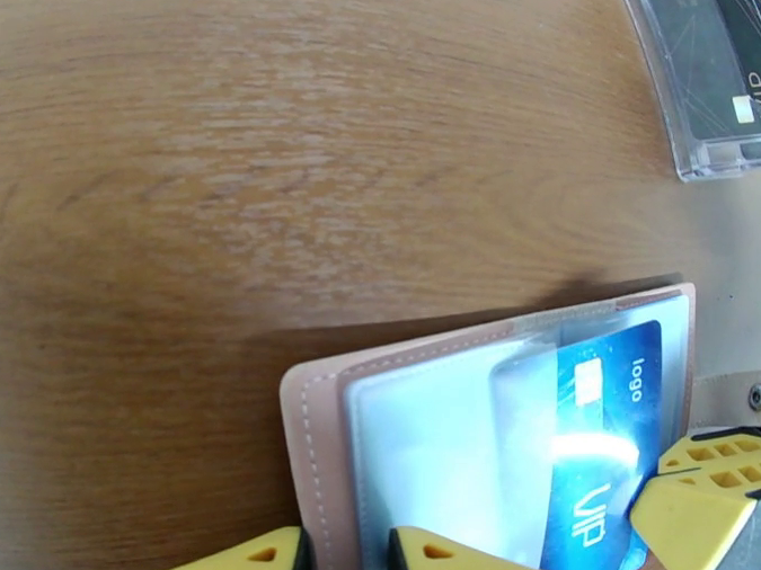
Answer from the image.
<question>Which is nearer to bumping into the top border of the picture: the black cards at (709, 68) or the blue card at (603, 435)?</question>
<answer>the black cards</answer>
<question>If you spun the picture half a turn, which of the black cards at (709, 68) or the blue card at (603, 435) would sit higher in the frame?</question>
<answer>the blue card</answer>
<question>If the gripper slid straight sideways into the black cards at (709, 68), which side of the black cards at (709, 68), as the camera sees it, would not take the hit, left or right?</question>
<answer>right</answer>
